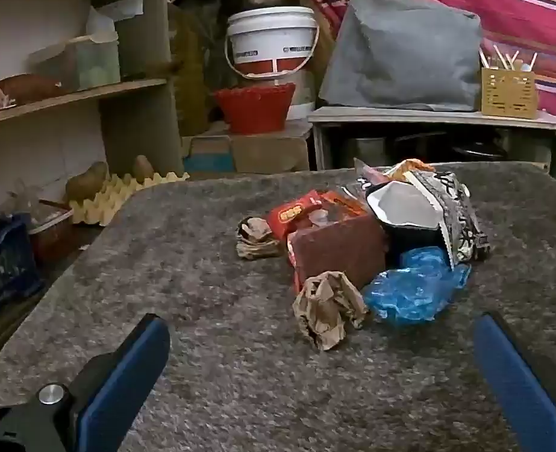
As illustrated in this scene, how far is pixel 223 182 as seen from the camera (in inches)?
24.24

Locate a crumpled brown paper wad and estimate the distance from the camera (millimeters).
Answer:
[329,307], 259 millimeters

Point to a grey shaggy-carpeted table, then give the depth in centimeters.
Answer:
[258,431], 19.7 centimeters

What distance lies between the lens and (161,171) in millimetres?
991

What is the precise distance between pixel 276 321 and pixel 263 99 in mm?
769

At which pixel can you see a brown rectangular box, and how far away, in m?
[337, 244], 0.307 m

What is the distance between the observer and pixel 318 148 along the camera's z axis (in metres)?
1.000

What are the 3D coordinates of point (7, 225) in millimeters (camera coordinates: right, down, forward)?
(-432, 3, 477)

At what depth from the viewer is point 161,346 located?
0.346ft

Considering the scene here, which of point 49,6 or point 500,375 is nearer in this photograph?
point 500,375

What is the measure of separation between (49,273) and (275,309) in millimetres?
507

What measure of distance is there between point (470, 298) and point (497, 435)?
0.455 ft

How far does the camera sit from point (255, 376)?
0.788ft

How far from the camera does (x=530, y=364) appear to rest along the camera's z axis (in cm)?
7.0

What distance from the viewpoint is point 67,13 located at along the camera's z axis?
75.4 centimetres

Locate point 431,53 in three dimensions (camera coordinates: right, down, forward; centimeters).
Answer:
(41.0, -47.2, 88.0)

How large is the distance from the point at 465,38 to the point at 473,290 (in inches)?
33.82

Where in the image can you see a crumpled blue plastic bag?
(412, 283)

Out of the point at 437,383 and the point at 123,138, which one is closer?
the point at 437,383

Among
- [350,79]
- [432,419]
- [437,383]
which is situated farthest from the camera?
[350,79]

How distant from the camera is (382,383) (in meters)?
0.218

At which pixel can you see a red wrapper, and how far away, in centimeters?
(297,211), 31.4 centimeters
